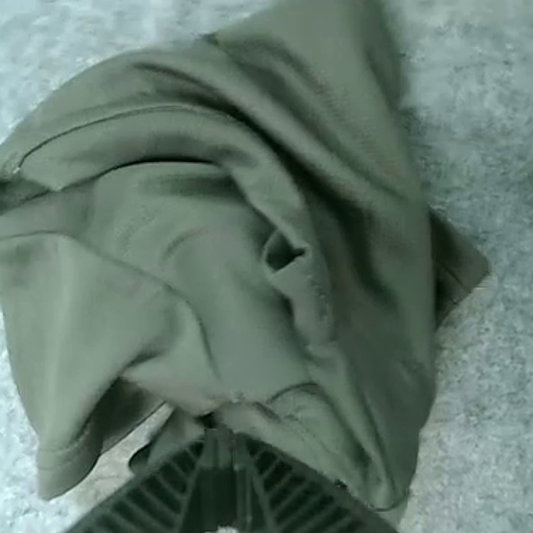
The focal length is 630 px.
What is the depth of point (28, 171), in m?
0.205
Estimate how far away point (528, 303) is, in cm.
23.8
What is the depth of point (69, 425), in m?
0.213
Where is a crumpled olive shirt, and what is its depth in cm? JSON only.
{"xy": [215, 268], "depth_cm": 19.5}
